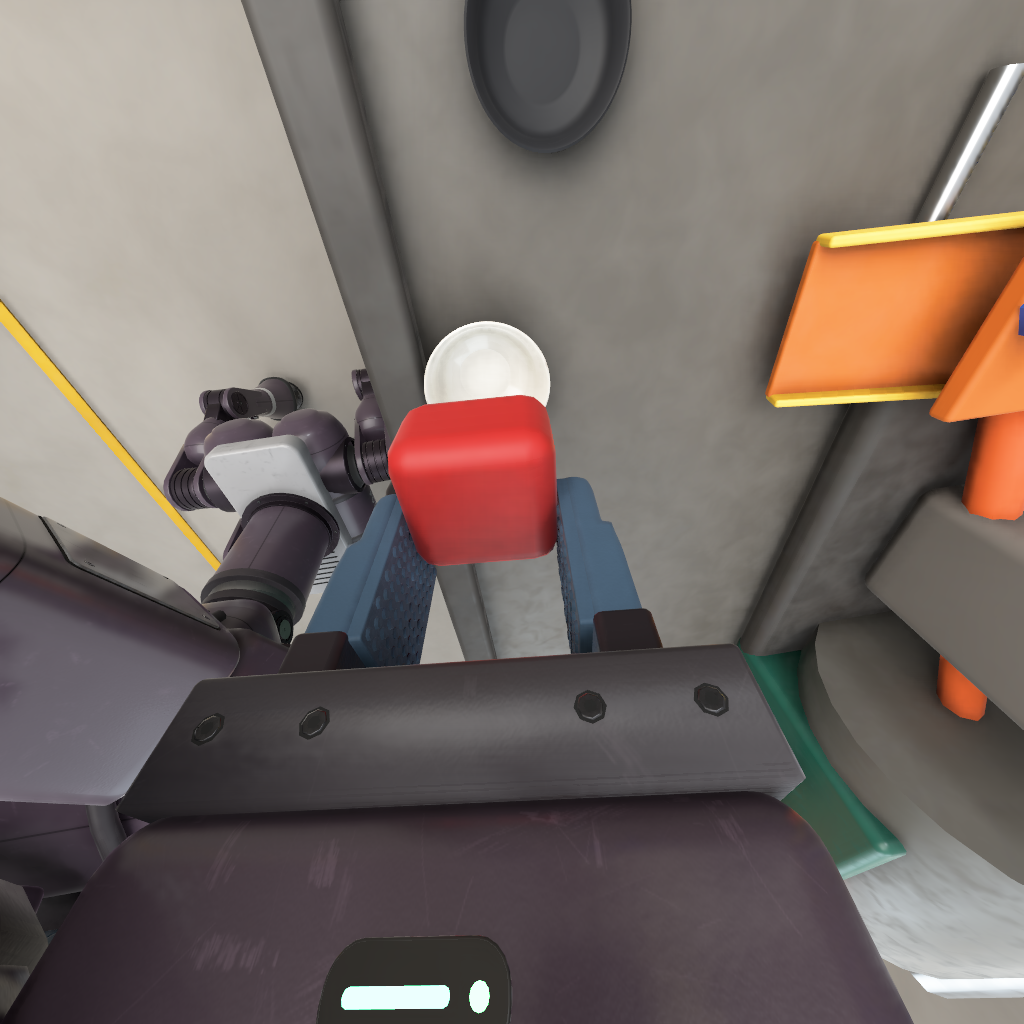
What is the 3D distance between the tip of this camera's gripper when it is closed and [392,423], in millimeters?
267

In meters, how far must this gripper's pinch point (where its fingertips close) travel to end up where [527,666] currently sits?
0.071

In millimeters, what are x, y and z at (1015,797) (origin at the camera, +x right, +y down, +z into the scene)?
(582, 330, 443)

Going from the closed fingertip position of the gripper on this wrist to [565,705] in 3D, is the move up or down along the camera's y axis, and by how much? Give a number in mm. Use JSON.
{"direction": "down", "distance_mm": 23}

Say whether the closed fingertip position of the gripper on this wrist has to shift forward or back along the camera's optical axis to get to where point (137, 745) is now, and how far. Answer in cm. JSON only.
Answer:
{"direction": "forward", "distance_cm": 8.7}

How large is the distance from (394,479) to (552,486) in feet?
0.136

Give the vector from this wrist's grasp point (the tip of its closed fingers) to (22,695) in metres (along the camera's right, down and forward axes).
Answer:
(-0.219, 0.079, 0.047)

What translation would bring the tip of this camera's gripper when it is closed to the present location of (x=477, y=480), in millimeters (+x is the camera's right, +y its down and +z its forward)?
(-1, -14, -34)

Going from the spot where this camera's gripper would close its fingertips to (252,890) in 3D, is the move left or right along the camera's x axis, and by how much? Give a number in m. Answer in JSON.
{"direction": "left", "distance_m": 0.023}

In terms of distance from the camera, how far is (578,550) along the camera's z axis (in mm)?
93

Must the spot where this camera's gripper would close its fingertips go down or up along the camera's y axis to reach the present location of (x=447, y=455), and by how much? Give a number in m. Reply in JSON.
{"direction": "up", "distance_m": 0.020}

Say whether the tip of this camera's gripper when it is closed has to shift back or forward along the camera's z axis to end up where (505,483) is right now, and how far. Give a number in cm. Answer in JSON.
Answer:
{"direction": "back", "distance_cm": 3.3}

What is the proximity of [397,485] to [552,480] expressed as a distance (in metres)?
0.041

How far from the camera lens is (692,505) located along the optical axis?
20.04 inches

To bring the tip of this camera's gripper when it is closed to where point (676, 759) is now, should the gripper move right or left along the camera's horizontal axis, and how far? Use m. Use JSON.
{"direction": "right", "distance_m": 0.030}

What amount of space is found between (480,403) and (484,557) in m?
0.045

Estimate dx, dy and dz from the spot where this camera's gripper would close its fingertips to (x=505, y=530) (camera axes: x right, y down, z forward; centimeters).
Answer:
(0.6, -0.1, -2.3)

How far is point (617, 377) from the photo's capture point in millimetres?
389

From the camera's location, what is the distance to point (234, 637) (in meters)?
0.286

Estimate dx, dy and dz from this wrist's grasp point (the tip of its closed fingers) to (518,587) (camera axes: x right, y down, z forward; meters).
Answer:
(0.017, 0.106, 0.438)
